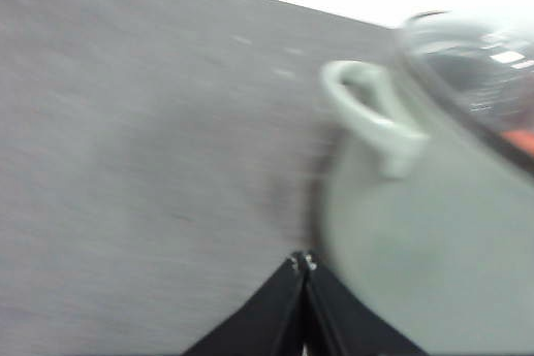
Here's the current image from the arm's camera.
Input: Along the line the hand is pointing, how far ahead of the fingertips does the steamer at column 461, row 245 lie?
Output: 58 millimeters in the pointing direction.
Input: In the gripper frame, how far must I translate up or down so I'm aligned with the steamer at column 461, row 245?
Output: Go 26 millimeters down.
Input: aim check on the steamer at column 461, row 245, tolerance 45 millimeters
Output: no
